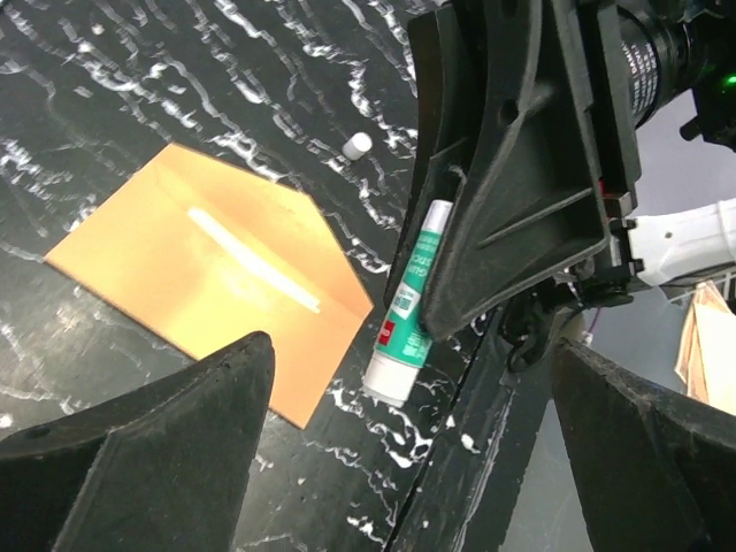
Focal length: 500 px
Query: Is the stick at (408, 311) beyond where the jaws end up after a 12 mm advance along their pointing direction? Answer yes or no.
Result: yes
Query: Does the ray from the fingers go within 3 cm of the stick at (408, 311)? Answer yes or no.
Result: yes
